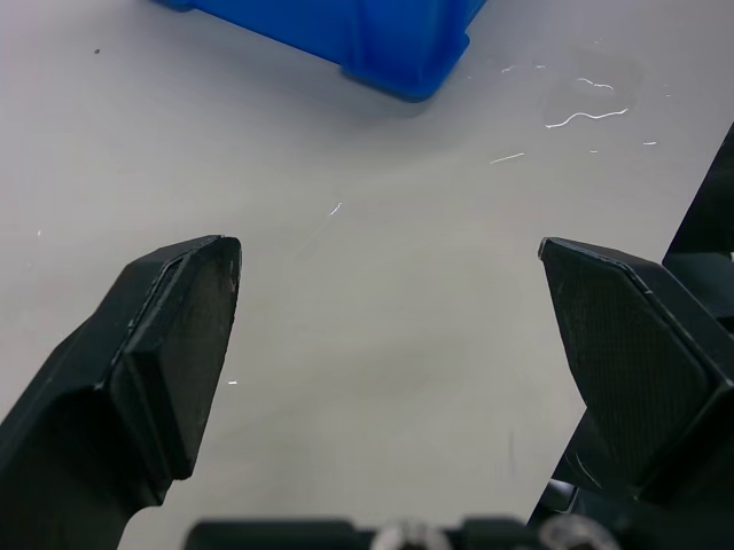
**Question:** How far is pixel (631,305) from me, looking through this camera in inches? Roughly is fine. Return JSON.
**Answer:** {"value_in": 3}

**Question:** Is the distance from the camera to pixel (604,265) greater than the distance to pixel (435,37)? Return JSON.
**Answer:** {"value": false}

**Question:** Please report the distance between the lens and pixel (451,47). Report lengths in inches. Roughly is fine. Return JSON.
**Answer:** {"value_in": 9}

**Question:** Pixel (449,70) or pixel (699,320): which one is farther away from the camera? Return JSON.
**Answer:** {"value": "pixel (449,70)"}

**Question:** How far into the scene is pixel (219,347), counting from the camera in inches? Roughly is fine. Return JSON.
**Answer:** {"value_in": 3}

**Question:** Checking: how far is pixel (435,37) from pixel (604,265) in inches? Roughly is fine. Return JSON.
**Answer:** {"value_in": 7}

